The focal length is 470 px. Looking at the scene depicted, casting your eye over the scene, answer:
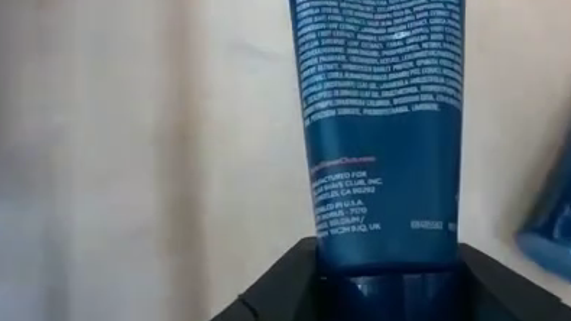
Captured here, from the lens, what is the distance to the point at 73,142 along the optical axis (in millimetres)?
146

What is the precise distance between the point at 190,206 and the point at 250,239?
0.020 m

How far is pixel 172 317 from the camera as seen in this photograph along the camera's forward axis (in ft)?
0.445

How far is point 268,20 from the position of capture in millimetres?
142

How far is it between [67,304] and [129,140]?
5.0 cm

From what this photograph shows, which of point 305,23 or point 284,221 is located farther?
point 284,221

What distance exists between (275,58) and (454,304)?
0.088m

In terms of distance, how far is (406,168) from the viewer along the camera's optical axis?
0.085 m

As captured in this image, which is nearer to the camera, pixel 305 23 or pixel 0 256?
pixel 305 23

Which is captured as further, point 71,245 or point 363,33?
point 71,245

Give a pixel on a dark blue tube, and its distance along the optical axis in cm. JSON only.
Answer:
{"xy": [375, 88], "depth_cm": 8.8}

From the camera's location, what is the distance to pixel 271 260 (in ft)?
0.438

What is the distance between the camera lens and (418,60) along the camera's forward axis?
88mm

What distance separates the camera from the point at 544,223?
10.6 centimetres

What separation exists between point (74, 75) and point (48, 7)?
23 mm

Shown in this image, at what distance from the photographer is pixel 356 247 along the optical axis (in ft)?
0.274

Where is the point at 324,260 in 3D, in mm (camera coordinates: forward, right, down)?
(87, 8, 19)

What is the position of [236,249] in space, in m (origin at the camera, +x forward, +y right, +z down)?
(0.135, -0.014, 0.025)
